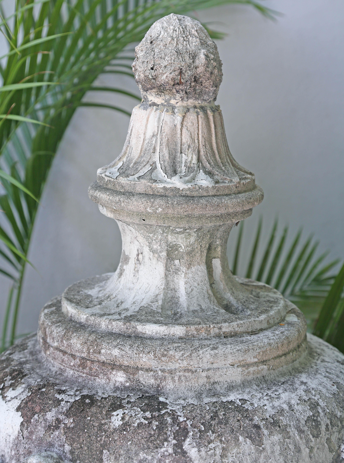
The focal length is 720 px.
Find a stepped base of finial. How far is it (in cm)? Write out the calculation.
Location: (170, 352)
Opposite edges: (42, 348), (301, 356)
Span in the image = sqrt((301 - 42)^2 + (356 - 348)^2) = 259 px
Actual span ≈ 27.0 cm
Distance = focal length * actual span / span in the image = 720 * 27.0 / 259 = 75.1 cm
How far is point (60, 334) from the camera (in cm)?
78.5
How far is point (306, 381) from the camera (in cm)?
77.3
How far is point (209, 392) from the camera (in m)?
0.737
